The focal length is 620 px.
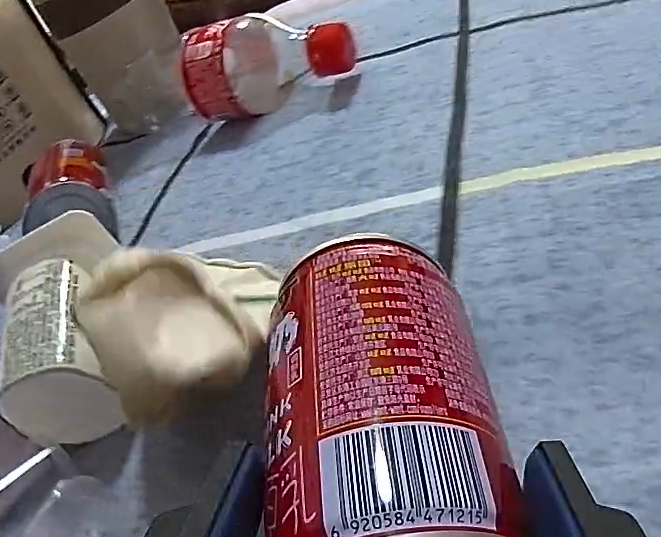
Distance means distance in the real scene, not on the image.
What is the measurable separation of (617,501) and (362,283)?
75mm

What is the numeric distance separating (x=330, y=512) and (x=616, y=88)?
0.696 ft

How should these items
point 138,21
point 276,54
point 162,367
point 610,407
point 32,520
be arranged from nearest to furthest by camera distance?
point 610,407 < point 162,367 < point 32,520 < point 276,54 < point 138,21

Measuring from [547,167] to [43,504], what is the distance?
0.216 meters

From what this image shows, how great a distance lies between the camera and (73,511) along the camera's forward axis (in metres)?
0.183

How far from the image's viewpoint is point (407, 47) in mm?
338

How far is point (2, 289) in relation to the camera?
21.2 centimetres

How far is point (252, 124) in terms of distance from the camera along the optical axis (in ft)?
1.125

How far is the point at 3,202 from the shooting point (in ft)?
1.349

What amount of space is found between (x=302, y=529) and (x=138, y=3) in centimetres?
37.9

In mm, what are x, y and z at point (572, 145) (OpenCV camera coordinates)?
(88, -46, 212)

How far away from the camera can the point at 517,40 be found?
292 mm

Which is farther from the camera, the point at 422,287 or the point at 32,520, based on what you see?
the point at 32,520

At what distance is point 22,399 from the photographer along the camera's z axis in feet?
0.600

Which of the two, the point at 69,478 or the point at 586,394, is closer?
the point at 586,394

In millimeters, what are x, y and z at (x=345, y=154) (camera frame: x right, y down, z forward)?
(6, -50, 270)

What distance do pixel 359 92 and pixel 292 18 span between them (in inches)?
13.17

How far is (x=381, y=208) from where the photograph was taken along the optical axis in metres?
0.230

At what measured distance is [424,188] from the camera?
0.229 meters

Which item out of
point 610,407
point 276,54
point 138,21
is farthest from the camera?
point 138,21

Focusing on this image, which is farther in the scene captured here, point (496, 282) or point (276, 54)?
point (276, 54)

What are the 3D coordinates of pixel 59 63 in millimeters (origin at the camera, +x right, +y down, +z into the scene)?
(-217, -163, 437)
